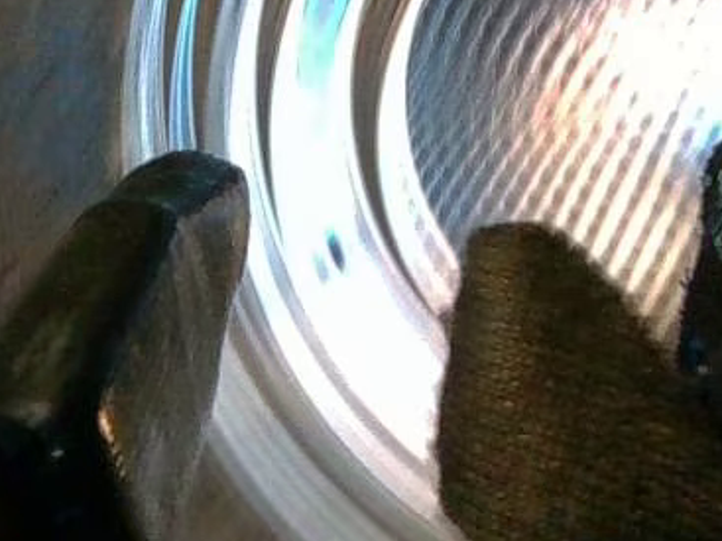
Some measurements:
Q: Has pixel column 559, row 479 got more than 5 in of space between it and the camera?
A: No
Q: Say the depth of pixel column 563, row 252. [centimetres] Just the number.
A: 8.2
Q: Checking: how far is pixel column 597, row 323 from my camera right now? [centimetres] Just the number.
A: 7.4
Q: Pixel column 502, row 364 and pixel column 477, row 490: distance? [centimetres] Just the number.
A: 1.1
